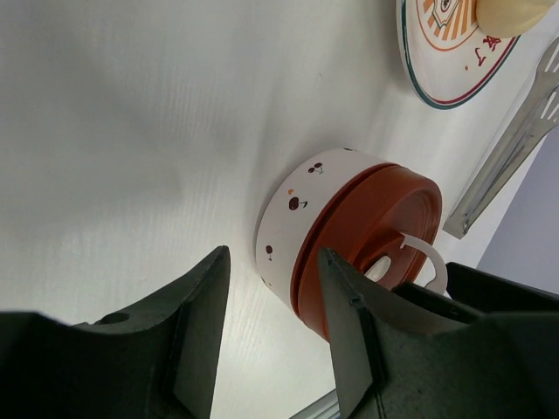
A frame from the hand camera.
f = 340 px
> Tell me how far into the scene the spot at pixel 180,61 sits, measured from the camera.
13.8 cm
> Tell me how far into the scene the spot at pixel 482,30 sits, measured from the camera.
26.3 cm
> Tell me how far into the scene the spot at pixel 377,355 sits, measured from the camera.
6.7 cm
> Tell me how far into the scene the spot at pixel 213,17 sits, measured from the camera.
13.9 cm
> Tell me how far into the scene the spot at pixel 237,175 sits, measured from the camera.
18.3 cm
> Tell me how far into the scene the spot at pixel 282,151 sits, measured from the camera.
19.7 cm
